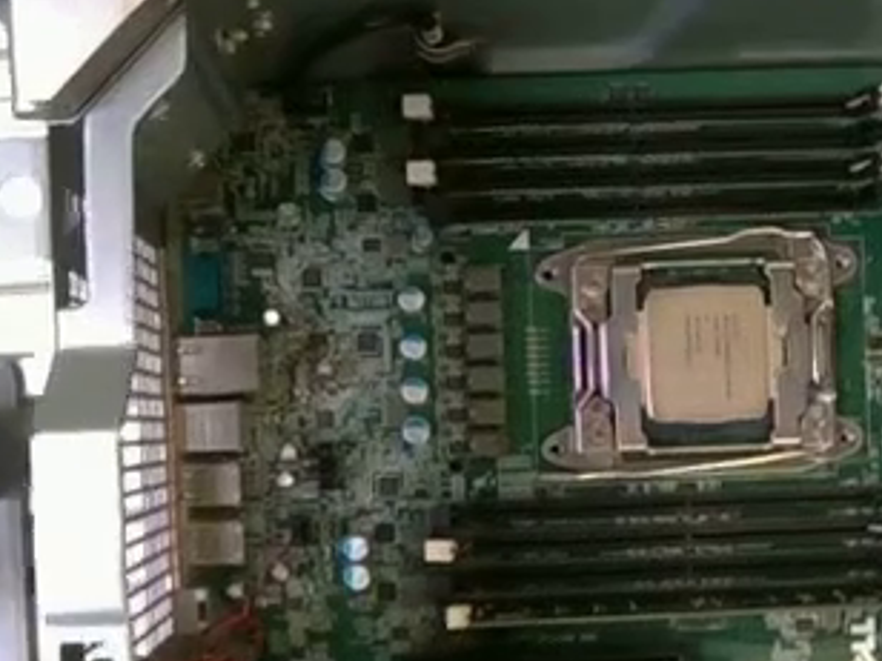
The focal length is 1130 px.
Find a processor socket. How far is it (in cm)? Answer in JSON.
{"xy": [703, 333], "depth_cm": 35.2}
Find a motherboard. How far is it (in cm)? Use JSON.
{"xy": [665, 433], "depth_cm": 35.5}
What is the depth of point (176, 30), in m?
0.23
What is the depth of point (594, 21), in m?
0.32
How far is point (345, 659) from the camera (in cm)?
36.2
